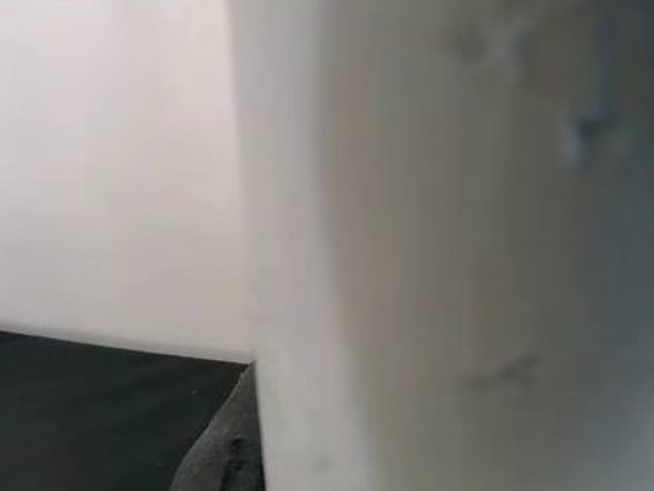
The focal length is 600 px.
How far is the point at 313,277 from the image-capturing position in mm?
68

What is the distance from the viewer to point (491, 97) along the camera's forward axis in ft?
0.149

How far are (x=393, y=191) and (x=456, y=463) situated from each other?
27 millimetres

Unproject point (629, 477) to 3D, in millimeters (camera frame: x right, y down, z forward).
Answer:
(31, 24, 58)

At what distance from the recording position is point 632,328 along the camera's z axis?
48mm

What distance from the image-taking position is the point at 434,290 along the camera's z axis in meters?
0.048

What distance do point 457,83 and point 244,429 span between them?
0.163ft

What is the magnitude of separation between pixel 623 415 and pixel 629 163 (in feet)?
0.079

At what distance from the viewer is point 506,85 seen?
45 mm

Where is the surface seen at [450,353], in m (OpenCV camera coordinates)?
(0.010, 0.009, 0.049)

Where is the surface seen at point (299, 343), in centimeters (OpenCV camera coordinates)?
(-0.3, 1.0, 6.0)

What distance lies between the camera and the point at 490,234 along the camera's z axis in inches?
1.81

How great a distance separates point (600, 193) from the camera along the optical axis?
0.149 ft

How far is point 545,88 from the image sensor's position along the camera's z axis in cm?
4.4

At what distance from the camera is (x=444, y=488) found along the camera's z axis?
0.187 ft

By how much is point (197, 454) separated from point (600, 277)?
0.054 m
